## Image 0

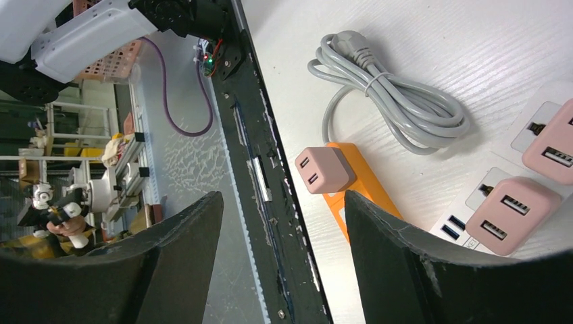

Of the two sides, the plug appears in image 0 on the right.
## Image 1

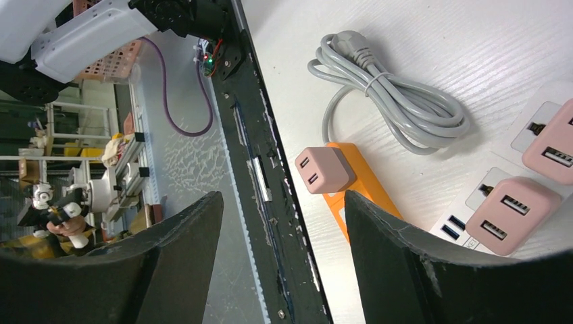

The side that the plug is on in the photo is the right.
